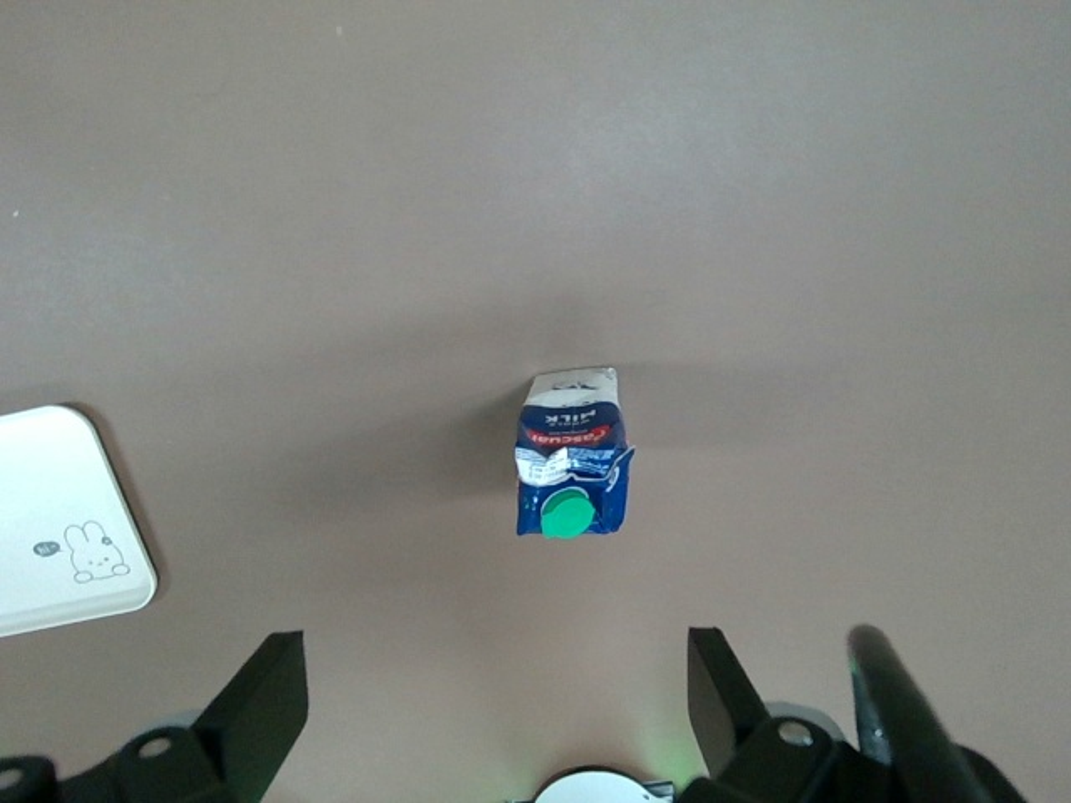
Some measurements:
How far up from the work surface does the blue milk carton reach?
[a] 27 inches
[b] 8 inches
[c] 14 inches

[b]

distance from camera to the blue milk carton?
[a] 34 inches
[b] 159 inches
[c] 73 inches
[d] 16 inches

[d]

